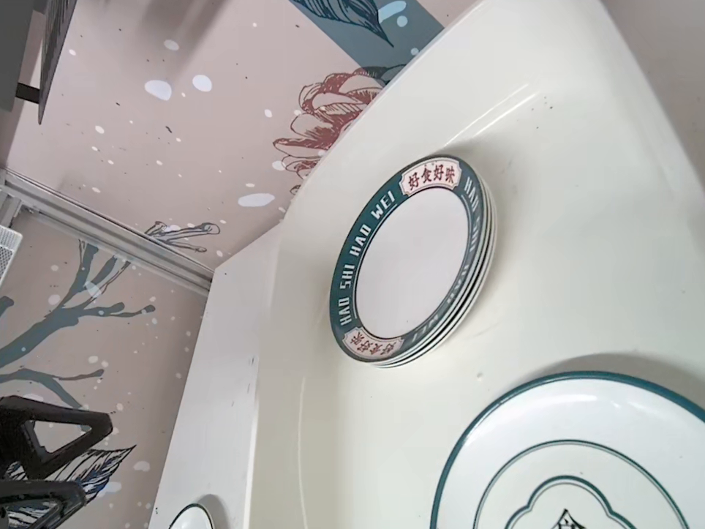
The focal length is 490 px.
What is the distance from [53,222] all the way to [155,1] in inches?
18.59

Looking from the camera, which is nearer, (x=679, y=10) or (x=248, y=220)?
(x=679, y=10)

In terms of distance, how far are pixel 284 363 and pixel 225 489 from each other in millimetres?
237

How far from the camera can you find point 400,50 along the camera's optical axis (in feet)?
1.711

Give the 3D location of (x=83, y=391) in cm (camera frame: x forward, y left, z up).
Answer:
(76.5, 45.1, -19.8)

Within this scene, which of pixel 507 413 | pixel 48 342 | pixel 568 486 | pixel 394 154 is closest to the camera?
pixel 568 486

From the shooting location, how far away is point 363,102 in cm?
57.8

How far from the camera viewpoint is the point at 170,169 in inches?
28.45

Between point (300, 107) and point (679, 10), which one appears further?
point (300, 107)

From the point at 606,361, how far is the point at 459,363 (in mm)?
106

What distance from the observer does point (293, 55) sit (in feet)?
1.780

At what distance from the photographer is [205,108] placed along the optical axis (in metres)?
0.620

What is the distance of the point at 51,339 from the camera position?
75.8 centimetres

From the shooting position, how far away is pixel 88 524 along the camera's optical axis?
71.3 centimetres

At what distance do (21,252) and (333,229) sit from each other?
57.6 centimetres

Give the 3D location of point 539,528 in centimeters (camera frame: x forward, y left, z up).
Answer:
(28.0, -10.5, -14.2)

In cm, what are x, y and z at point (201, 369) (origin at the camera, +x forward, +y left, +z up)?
(78.2, 25.2, -16.3)

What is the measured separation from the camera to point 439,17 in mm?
489

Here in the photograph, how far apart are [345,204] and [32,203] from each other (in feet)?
1.900

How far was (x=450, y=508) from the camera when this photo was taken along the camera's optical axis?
1.047ft

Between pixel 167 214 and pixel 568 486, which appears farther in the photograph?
pixel 167 214

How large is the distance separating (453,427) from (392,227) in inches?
7.49

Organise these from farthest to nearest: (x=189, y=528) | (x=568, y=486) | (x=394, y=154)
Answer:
1. (x=189, y=528)
2. (x=394, y=154)
3. (x=568, y=486)
